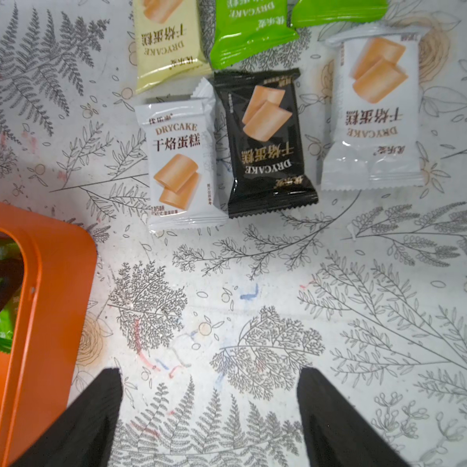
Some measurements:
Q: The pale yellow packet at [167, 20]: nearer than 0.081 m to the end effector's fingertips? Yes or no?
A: No
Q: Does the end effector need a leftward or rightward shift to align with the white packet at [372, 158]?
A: Right
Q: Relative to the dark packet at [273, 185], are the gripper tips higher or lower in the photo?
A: Lower
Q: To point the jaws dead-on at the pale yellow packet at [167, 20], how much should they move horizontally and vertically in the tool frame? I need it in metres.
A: Left: 0.029 m; up: 0.127 m
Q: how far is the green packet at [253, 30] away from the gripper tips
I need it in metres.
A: 0.179 m
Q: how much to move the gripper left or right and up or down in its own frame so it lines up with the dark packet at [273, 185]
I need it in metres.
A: Right: 0.038 m; up: 0.041 m
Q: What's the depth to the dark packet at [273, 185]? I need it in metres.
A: 0.159 m
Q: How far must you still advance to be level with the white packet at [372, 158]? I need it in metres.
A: 0.094 m
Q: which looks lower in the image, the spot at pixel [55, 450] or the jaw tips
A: The spot at pixel [55, 450]
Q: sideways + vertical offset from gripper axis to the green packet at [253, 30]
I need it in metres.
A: Right: 0.025 m; up: 0.120 m
